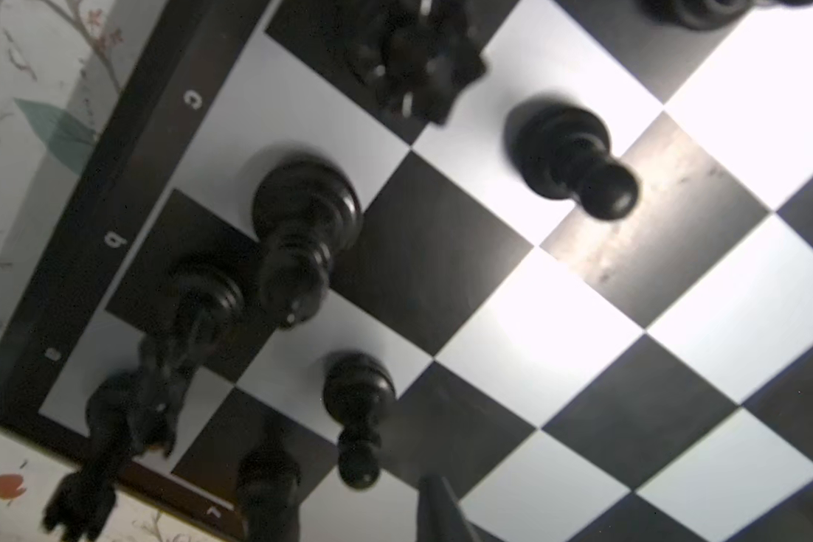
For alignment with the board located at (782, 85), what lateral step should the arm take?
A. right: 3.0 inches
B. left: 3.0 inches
A.
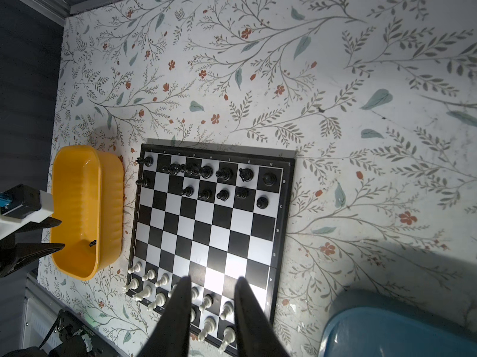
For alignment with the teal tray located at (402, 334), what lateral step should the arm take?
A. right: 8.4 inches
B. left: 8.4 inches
A.
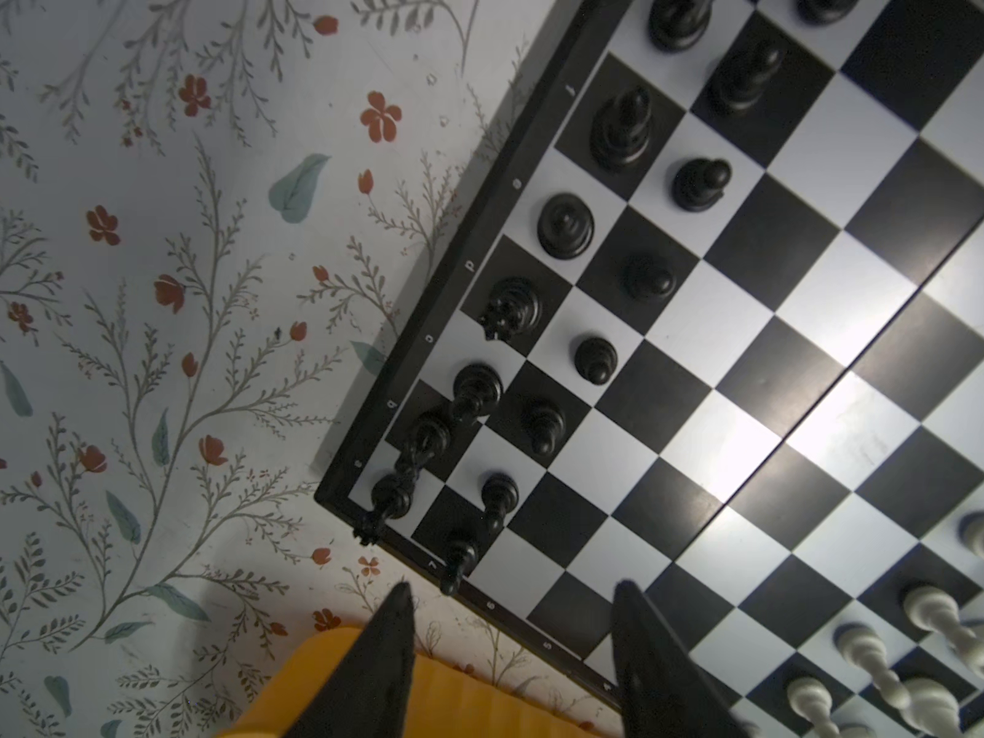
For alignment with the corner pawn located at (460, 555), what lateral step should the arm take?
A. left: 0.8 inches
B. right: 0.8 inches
A.
